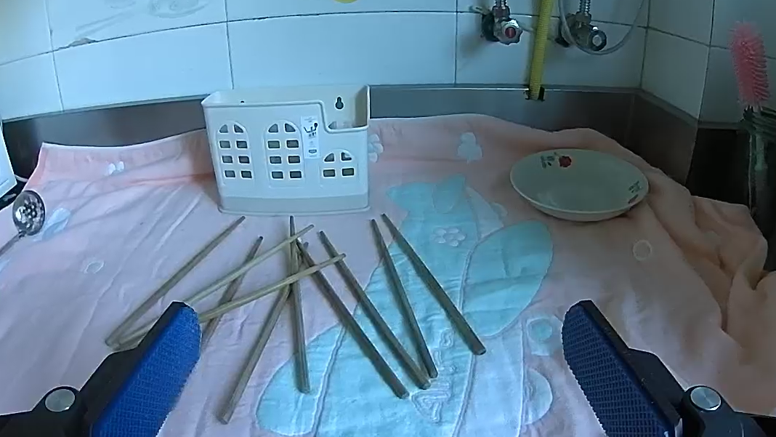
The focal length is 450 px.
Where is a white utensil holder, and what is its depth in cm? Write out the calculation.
Location: (288, 150)
Endpoints: (210, 152), (366, 148)
Apparent size = √((366 - 210)² + (152 - 148)²) = 156 px
Actual size ≈ 18.8 cm
Distance = focal length × actual size / apparent size = 450 × 18.8 / 156 = 54.2 cm
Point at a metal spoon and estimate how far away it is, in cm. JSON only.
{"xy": [29, 212], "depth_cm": 48.6}
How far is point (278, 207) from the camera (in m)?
0.533
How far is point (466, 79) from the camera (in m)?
0.643
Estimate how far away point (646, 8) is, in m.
0.589
